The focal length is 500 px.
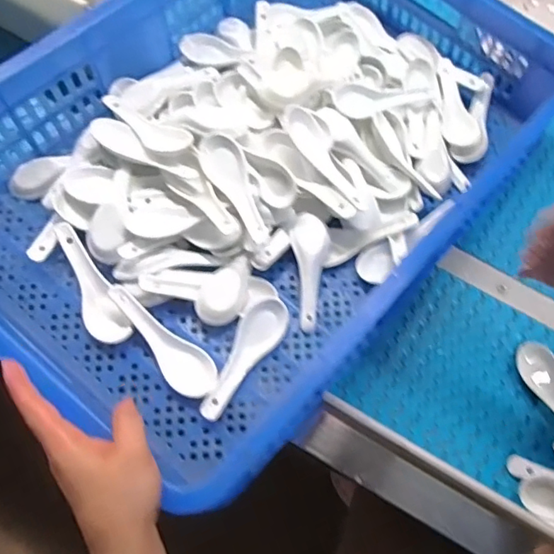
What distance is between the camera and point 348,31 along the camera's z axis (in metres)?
0.616

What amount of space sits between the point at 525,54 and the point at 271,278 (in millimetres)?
374

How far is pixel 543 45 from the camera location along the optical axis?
0.529m

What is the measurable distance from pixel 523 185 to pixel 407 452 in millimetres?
351

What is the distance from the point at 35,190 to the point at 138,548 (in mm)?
373

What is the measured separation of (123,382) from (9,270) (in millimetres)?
166

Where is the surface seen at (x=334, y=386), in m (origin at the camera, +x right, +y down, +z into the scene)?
(0.060, 0.114, 0.503)

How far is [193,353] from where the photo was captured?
46.4 cm

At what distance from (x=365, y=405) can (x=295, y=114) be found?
0.975ft

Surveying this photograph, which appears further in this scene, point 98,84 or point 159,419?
point 98,84

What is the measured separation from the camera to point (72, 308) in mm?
503

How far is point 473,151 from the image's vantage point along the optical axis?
1.850 ft

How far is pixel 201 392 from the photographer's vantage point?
1.457 ft

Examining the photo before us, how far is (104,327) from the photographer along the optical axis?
48.2cm

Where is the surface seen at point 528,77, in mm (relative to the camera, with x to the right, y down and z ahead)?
(286, -223, 561)

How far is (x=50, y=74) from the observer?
53.3 cm

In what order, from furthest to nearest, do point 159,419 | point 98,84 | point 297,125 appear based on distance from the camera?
point 98,84 > point 297,125 > point 159,419

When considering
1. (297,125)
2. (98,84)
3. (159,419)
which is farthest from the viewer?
(98,84)

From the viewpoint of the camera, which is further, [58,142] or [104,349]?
[58,142]

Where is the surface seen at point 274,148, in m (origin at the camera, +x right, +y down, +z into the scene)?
(0.000, -0.128, 0.530)

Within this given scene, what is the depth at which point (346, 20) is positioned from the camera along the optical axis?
25.28 inches

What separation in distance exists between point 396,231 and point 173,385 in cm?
26.5
